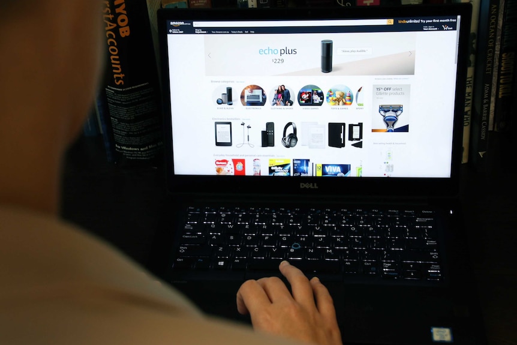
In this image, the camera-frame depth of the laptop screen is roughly 36.9 inches.
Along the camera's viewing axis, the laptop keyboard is 35.2 inches out.
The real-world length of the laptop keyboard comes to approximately 10.6 inches.
